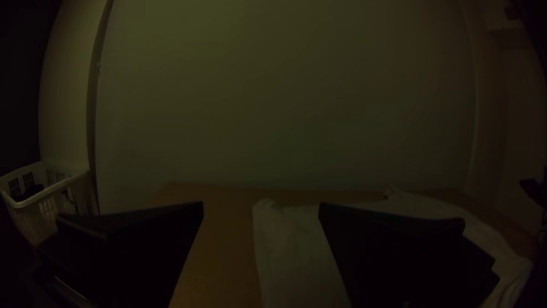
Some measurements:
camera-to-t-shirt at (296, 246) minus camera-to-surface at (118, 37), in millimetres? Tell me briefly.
About -162 millimeters.
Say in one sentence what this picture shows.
A dim view past two dark gripper jaws shows a pale piece of fabric lying on a brownish surface in front of a plain wall, with a light-coloured basket off to the left.
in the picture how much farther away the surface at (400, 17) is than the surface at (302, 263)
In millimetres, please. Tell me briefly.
The gap is 213 millimeters.
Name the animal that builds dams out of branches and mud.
The beaver builds dams out of branches and mud.
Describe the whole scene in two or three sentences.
The scene is a poorly lit room with a large, plain wall behind a brownish flat surface. Pale fabric is spread over the right part of that surface, and a light plastic basket with slots in its sides sits at the far left. Two dark gripper jaws reach into view from the bottom.
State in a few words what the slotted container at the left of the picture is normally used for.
Holding or carrying laundry.
